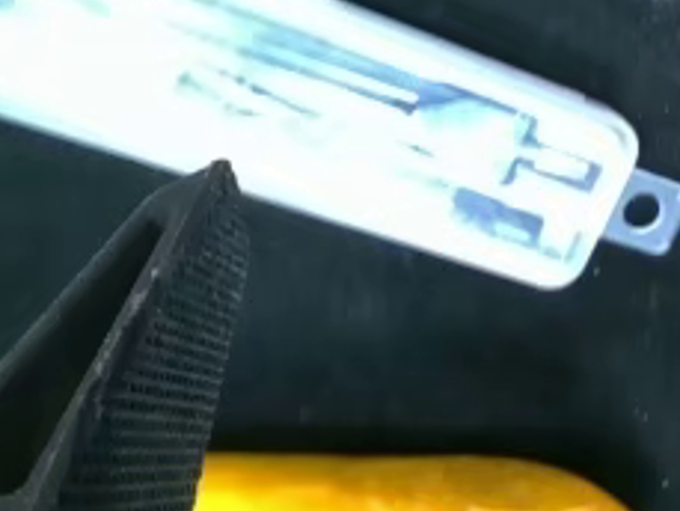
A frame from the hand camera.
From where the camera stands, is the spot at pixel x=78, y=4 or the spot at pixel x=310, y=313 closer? spot at pixel x=78, y=4
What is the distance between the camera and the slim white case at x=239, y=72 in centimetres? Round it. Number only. 16
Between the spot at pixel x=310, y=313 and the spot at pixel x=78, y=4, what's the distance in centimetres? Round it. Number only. 7
